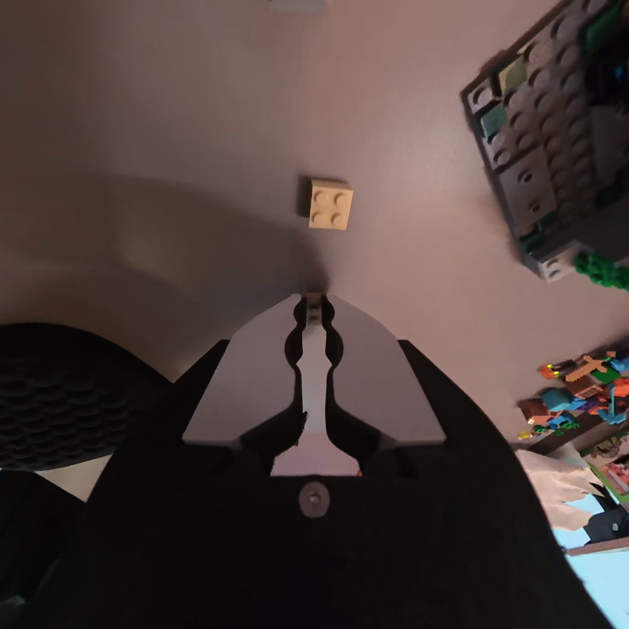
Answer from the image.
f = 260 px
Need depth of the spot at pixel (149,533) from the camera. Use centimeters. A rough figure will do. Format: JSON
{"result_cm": 5}
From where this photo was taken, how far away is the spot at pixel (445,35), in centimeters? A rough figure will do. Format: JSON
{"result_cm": 8}
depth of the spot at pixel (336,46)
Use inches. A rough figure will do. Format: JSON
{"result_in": 3}
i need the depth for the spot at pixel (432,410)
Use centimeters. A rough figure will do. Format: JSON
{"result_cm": 7}
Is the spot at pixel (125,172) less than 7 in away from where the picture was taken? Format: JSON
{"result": true}
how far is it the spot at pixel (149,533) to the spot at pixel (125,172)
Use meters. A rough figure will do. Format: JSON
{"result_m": 0.12}
